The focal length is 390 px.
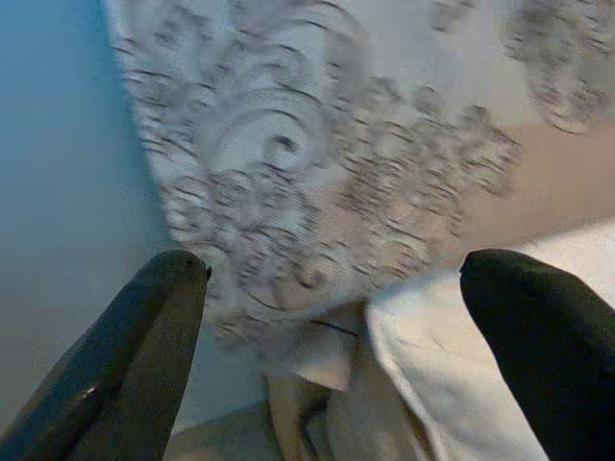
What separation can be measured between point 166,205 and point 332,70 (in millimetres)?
116

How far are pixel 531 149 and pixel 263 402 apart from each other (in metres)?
0.764

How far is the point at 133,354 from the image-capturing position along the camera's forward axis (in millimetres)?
62

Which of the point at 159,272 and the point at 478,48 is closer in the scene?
the point at 159,272

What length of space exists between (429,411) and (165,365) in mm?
221

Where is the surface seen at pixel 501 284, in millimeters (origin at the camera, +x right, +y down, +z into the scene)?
(43, 13, 85)

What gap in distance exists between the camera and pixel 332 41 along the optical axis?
0.671 ft

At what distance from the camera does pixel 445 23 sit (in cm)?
21.9

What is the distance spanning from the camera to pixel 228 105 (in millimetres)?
205

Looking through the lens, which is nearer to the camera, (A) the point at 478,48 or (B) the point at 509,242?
(A) the point at 478,48

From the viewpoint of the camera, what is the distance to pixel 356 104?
216 millimetres

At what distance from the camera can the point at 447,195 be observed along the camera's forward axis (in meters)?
0.251

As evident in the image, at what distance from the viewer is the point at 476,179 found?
0.254 metres

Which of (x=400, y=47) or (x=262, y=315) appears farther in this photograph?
(x=262, y=315)

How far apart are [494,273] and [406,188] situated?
0.513 ft

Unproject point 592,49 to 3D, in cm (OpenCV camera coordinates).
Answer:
(18.9, -11.8, 25.8)

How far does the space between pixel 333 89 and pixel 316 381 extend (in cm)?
22.8

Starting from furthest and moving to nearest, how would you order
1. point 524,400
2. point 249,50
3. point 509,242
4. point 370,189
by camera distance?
point 509,242 → point 370,189 → point 249,50 → point 524,400

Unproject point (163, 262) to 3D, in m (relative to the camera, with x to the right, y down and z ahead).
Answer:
(-0.032, 0.008, 0.088)

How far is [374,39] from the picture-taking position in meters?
0.210

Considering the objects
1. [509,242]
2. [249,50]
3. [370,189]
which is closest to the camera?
[249,50]

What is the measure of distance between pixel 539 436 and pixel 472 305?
3.2cm

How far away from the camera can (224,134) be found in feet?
0.683
